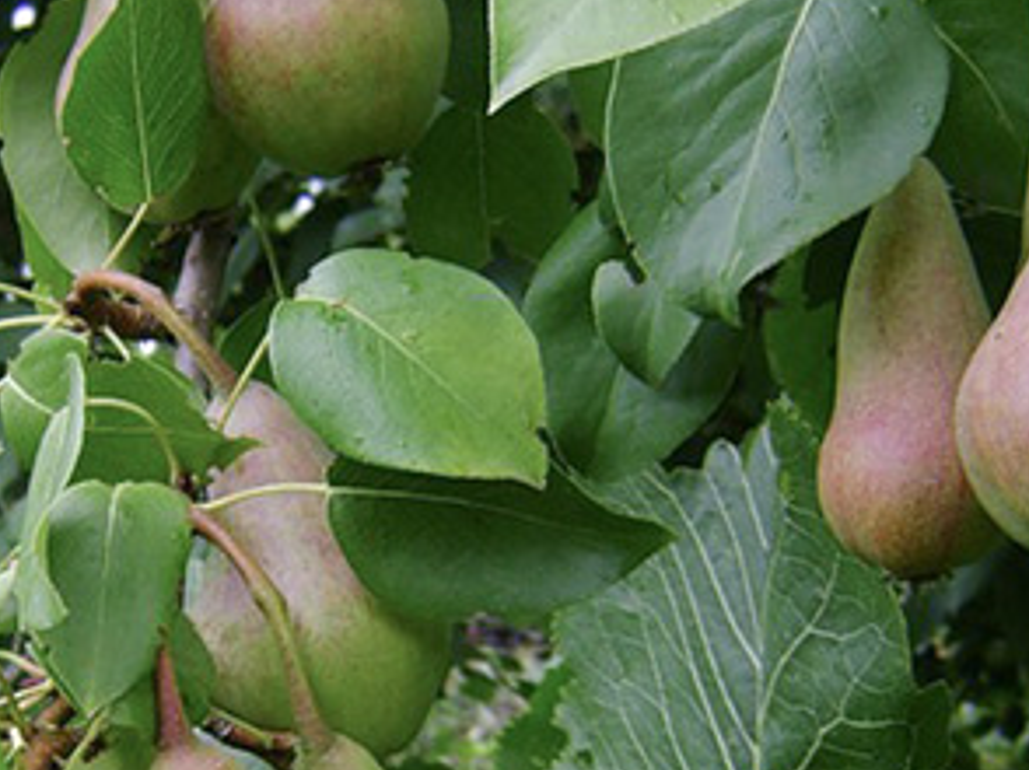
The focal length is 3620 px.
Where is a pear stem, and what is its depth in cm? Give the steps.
Location: (278, 628)
Endpoints: (201, 509), (327, 743)
Size in pixels = √((327 − 201)² + (743 − 509)²) = 266 px
Physical size ≈ 5.7 cm
Distance = focal length × physical size ÷ size in pixels = 3620 × 5.7 ÷ 266 = 77.6 cm
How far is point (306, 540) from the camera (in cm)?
80.7
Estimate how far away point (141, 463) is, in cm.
80.7
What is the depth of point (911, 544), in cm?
83.1
